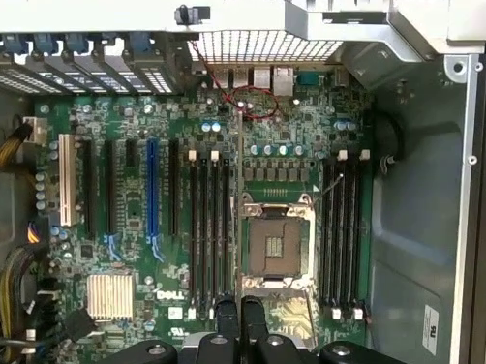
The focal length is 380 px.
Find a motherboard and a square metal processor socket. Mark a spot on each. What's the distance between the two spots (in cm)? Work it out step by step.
Motherboard: at (180, 201), depth: about 36.7 cm
Square metal processor socket: at (275, 248), depth: about 36.6 cm
Gap in the image plane: about 10.1 cm
Depth gap = 36.7 - 36.6 = 0.1 cm
Total distance = sqrt(gap in the image plane^2 + depth gap^2) = sqrt(10.1^2 + 0.1^2) = 10.1 cm
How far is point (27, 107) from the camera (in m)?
0.37
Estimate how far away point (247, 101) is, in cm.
35.7
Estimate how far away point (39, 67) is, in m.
0.27
